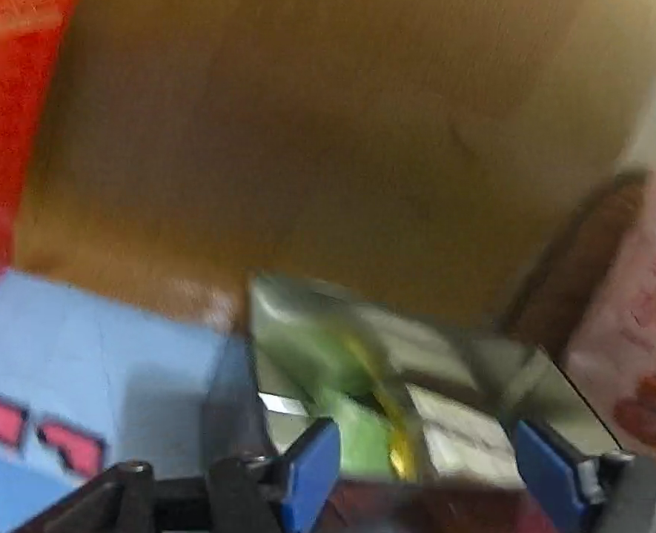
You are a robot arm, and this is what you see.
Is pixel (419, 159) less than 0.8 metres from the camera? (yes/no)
yes
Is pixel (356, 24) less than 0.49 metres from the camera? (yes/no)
yes
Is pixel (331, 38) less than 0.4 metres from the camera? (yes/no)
yes
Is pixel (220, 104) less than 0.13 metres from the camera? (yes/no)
no
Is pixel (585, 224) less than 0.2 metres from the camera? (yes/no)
no
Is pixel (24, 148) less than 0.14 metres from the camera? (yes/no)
no
